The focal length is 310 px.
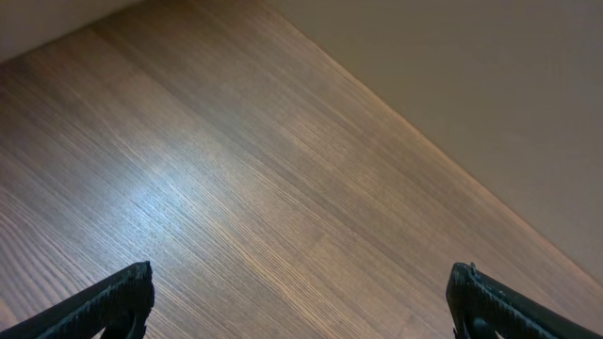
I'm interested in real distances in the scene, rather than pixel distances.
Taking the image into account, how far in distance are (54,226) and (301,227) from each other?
0.293m

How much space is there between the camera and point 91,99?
41.7cm

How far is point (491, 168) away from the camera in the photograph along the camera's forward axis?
0.523 metres

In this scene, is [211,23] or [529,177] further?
[211,23]

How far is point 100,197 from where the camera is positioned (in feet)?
1.213

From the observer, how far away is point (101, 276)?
0.337 m

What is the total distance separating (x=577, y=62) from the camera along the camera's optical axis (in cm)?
35.8

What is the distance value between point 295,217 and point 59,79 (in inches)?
14.83

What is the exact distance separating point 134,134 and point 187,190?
0.357 feet

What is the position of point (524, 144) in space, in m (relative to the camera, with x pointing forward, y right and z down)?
(0.460, 0.337, -0.040)

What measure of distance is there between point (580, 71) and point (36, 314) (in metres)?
0.660

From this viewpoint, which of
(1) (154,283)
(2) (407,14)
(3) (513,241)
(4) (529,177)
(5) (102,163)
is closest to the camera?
(1) (154,283)

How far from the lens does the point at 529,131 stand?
443 millimetres

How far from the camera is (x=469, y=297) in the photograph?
8.3 cm

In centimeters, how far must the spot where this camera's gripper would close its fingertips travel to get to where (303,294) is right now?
32.0

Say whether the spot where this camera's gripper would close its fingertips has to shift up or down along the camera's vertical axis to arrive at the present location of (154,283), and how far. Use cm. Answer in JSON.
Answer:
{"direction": "down", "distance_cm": 9.6}

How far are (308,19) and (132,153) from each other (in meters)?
0.380

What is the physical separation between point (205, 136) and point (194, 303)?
224mm

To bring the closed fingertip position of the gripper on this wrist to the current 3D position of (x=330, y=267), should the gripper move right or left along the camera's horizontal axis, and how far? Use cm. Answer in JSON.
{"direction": "right", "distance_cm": 3.9}

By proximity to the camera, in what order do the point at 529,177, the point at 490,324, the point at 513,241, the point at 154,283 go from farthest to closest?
the point at 513,241, the point at 529,177, the point at 154,283, the point at 490,324

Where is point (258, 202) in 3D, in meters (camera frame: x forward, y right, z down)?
(0.424, -0.060, 0.045)

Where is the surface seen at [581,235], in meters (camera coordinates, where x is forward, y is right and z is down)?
(0.502, 0.463, 0.108)

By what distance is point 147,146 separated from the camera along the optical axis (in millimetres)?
413

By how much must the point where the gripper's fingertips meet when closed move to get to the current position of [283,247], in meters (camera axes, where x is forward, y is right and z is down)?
(0.313, -0.024, 0.068)

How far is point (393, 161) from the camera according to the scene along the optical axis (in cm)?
52.2

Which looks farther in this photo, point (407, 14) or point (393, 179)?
point (393, 179)

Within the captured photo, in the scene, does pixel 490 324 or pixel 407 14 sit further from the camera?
pixel 407 14
